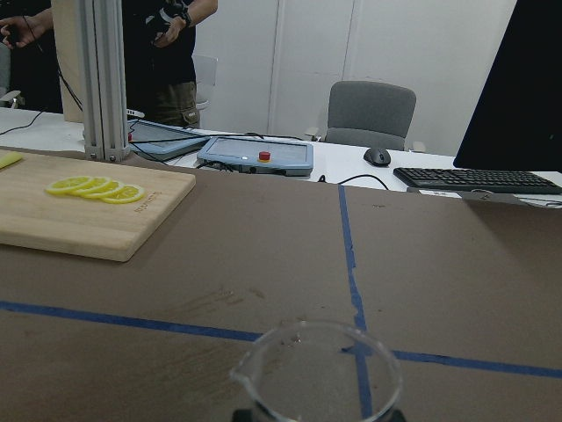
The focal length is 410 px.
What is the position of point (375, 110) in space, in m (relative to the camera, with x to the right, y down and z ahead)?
(0.483, -0.513, 2.100)

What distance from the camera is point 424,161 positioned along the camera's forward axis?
126.0cm

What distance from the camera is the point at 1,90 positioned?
2.318m

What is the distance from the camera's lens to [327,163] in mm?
1146

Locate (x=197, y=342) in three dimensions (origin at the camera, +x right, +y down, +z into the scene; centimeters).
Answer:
(-6.8, 10.7, 32.7)

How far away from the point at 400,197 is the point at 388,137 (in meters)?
1.505

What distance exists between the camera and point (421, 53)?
2.373 m

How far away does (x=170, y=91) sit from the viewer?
162.1 centimetres

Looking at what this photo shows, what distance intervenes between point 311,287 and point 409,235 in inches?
7.84

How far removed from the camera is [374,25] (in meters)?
2.326

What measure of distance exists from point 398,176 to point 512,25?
1.674 ft

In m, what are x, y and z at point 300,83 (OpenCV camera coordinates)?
(0.114, -0.773, 2.481)

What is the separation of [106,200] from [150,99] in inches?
48.22

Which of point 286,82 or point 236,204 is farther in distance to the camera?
point 286,82

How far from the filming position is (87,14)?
0.587 meters

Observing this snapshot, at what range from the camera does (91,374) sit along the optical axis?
0.288 metres

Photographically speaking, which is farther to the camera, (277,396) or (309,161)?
(309,161)

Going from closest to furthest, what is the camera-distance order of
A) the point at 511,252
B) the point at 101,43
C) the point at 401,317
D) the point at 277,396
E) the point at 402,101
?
the point at 277,396 → the point at 401,317 → the point at 511,252 → the point at 101,43 → the point at 402,101

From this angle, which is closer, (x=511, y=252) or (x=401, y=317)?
(x=401, y=317)

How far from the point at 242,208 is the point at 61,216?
225 mm

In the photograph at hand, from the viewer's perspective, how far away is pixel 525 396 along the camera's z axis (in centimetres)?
30.7

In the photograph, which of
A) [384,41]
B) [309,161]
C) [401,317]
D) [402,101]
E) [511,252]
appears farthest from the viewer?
[384,41]

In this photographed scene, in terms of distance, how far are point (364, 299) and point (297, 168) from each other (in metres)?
0.633
